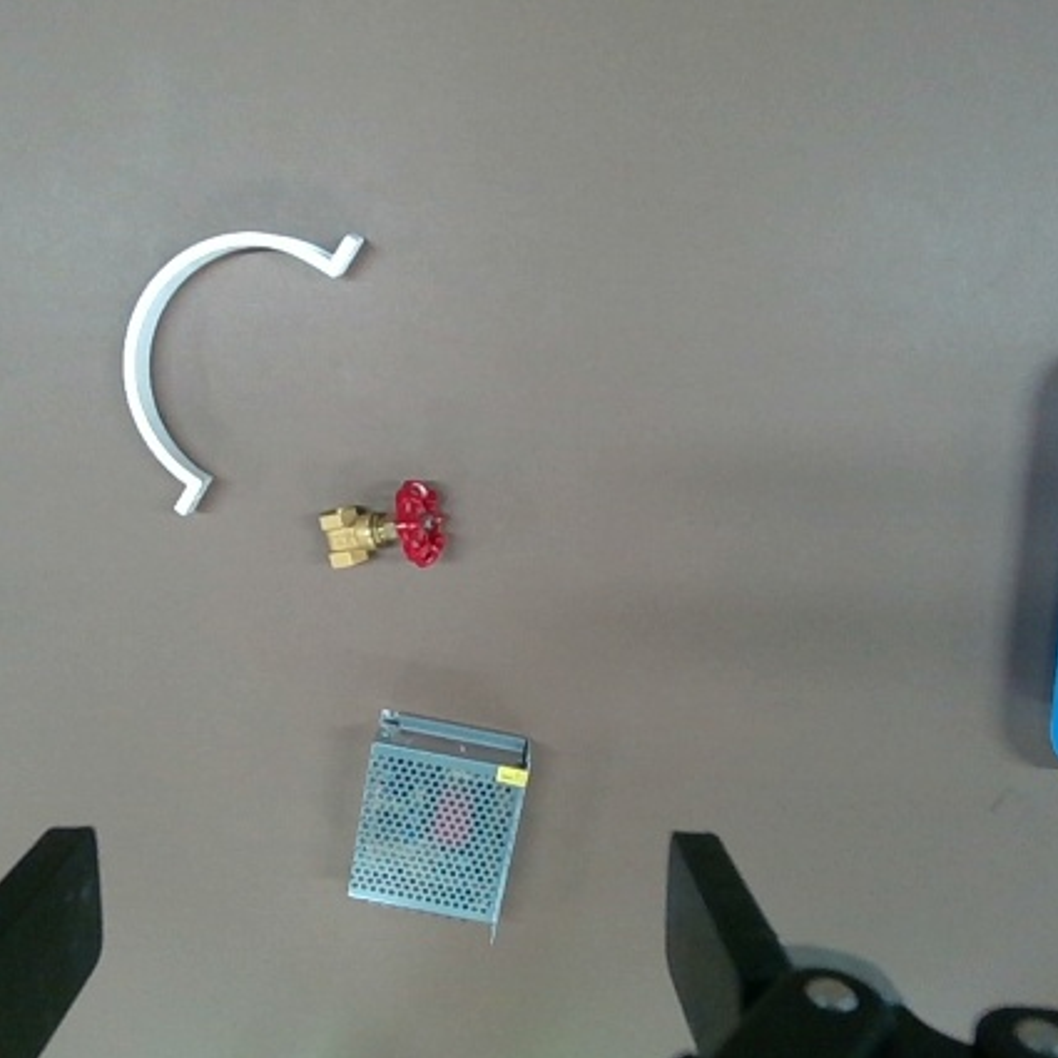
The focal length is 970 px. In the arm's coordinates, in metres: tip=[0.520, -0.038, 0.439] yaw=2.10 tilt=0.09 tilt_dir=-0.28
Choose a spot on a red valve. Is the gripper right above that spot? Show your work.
Red valve: pixel (421, 521)
Spot straight below the gripper: (475, 512)
Error right in the image ≈ -0.030 m
Error up in the image ≈ 0.001 m
Image right, in the arm's axes = (cos(yaw), sin(yaw)) = (cos(2.10), sin(2.10)) = (-0.505, 0.863)
Image up, in the arm's axes = (-sin(yaw), cos(yaw)) = (-0.863, -0.505)
Move = error right · image right + error up · image up = -0.030 · (-0.505, 0.863) + 0.001 · (-0.863, -0.505) = (0.014, -0.026) m
Target = tip + move = (0.520, -0.038) + (0.014, -0.026) = (0.534, -0.064) m
Distance to move = √(0.014² + (-0.026)²) = 0.030 m
Lined up (within 0.02 m)? 0.030 ≥ 0.02, so no
